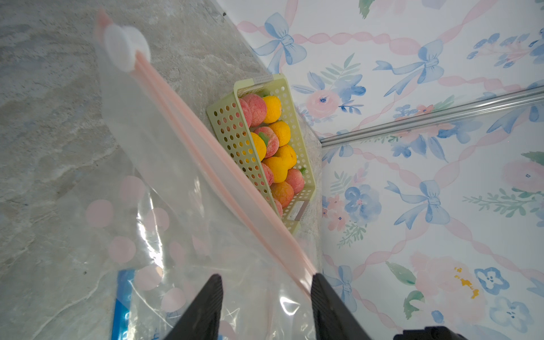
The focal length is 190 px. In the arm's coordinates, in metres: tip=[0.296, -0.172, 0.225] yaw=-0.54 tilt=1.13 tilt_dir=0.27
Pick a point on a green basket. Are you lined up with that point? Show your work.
Green basket: pixel (233, 132)
Spot straight below the gripper: (111, 250)
Error right in the image ≈ 0.130 m
Error up in the image ≈ 0.169 m
Image right, in the arm's axes = (cos(yaw), sin(yaw)) = (cos(-0.54), sin(-0.54)) = (0.858, -0.514)
Image up, in the arm's axes = (-sin(yaw), cos(yaw)) = (0.514, 0.858)
Move = error right × image right + error up × image up = 0.130 × (0.858, -0.514) + 0.169 × (0.514, 0.858) = (0.198, 0.078) m
Target = tip + move = (0.296, -0.172) + (0.198, 0.078) = (0.494, -0.094) m
Distance to move = √(0.198² + 0.078²) = 0.213 m
Lined up (within 0.02 m)? 0.213 ≥ 0.02, so no
